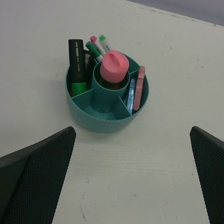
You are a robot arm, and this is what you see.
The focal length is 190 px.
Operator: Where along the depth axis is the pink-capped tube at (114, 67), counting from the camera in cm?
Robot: 28.7 cm
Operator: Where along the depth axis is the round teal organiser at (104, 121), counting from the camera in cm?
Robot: 30.9 cm
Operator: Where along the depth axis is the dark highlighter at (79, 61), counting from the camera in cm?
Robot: 32.5 cm
